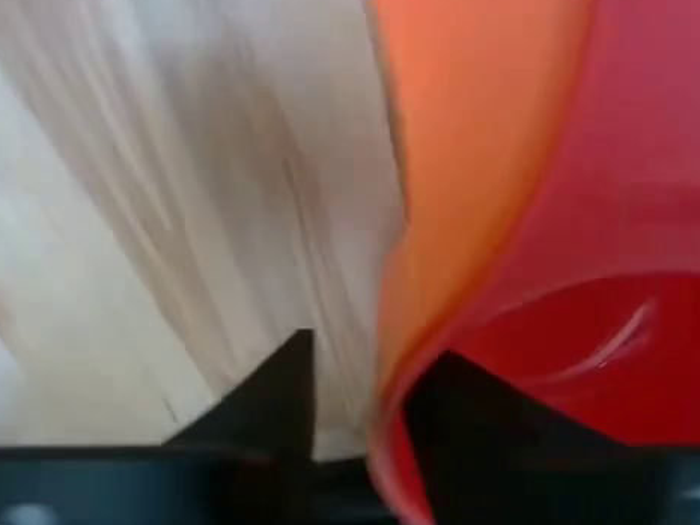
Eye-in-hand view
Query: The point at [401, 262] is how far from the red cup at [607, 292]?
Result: 5.3 cm
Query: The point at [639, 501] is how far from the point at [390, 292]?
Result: 11.1 cm
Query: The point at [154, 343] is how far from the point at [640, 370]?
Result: 14.2 cm
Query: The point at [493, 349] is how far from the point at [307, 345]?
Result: 6.2 cm
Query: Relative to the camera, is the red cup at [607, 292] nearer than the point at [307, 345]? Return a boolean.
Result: False
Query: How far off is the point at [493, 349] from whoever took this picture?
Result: 13.5 cm
